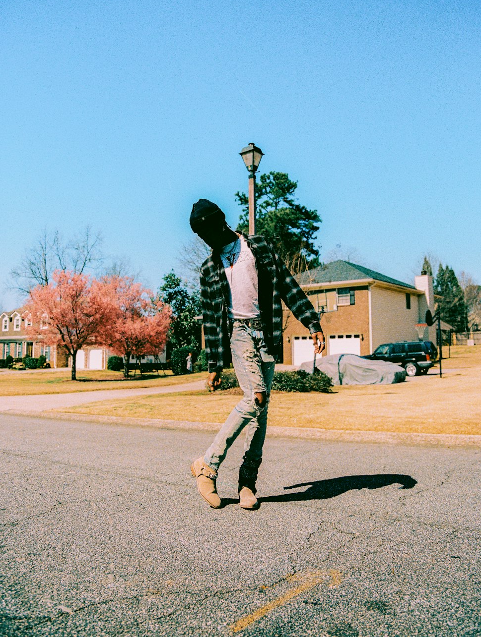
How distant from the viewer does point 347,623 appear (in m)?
1.96

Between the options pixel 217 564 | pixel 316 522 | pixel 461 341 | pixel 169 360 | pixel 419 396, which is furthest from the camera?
pixel 461 341

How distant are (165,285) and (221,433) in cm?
4143

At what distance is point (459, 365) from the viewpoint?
33176 mm

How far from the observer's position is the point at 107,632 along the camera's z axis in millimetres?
1948

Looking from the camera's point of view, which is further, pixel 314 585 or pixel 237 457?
pixel 237 457

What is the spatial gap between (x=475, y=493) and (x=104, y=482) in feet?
9.95

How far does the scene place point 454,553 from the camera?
2616mm

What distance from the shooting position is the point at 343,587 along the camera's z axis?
226 centimetres

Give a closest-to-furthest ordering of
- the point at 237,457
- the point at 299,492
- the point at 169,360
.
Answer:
1. the point at 299,492
2. the point at 237,457
3. the point at 169,360

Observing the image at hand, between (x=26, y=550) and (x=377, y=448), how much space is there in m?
4.27

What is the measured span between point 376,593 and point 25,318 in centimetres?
3214

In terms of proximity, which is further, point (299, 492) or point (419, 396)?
point (419, 396)

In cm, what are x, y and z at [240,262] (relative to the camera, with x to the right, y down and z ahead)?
(0, -41, 364)

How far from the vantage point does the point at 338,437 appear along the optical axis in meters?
6.82

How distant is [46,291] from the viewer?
30046mm

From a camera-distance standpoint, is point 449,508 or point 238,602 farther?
point 449,508

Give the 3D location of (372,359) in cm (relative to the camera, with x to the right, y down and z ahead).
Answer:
(678, 212, 2552)

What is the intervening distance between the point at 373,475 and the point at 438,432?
2698 millimetres

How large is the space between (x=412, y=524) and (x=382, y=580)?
2.82 ft

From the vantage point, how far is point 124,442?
6.75 meters

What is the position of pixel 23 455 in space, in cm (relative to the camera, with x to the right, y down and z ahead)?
(-251, 158, 571)

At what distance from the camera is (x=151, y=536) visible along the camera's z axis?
2.98 m
